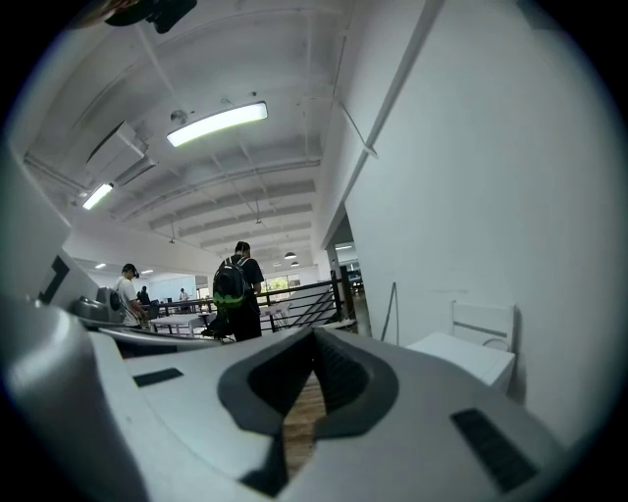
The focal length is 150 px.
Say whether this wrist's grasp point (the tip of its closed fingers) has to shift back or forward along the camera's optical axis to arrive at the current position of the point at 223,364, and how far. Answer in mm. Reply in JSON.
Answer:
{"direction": "back", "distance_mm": 60}

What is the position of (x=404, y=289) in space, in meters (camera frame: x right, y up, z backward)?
(0.673, -0.279, -1.019)

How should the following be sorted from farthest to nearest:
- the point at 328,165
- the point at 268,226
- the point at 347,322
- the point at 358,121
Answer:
the point at 268,226, the point at 347,322, the point at 328,165, the point at 358,121

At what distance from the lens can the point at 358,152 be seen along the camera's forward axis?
1203 millimetres

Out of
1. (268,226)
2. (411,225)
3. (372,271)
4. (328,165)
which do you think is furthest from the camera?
(268,226)

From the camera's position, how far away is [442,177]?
0.558 meters

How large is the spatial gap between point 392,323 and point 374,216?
3.344 ft

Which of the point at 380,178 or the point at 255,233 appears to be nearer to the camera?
the point at 380,178

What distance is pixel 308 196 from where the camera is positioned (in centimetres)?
407.8

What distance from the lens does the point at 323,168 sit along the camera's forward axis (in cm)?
258.1

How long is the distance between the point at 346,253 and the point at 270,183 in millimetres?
3029

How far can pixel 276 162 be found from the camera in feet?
7.868

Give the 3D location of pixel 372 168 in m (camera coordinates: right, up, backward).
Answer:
(0.495, 0.754, -1.164)

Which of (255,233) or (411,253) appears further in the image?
(255,233)

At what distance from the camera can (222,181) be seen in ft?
8.044

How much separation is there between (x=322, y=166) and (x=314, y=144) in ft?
1.429

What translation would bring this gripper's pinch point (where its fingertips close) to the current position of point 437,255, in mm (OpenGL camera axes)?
(676, 41, -584)

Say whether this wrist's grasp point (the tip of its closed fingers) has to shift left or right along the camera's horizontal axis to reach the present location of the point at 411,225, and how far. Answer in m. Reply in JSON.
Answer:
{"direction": "right", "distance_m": 0.626}

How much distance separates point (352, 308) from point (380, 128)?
290.0 centimetres

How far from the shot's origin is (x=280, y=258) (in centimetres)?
486.7

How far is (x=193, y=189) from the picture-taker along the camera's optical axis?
2363 millimetres

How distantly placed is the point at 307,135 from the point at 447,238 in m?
2.484

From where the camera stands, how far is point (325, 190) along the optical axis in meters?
2.797

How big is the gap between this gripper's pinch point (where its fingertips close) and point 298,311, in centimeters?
332.4

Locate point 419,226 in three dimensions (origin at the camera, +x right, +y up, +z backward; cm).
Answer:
(62.8, 16.0, -79.3)

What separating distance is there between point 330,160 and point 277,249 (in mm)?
3383

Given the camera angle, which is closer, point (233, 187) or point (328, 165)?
point (328, 165)
